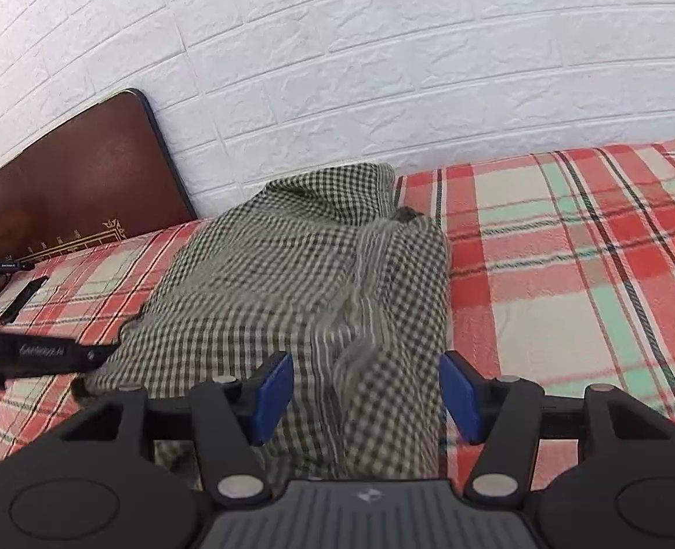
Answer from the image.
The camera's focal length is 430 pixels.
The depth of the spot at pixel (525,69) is 17.9 inches.
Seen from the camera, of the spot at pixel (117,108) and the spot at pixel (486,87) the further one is the spot at pixel (117,108).
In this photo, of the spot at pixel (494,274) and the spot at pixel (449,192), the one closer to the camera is the spot at pixel (494,274).
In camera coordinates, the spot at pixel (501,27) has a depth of 17.0 inches.
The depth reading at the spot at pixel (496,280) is 13.1 inches.
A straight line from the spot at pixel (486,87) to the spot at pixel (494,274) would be 11.0 inches long.
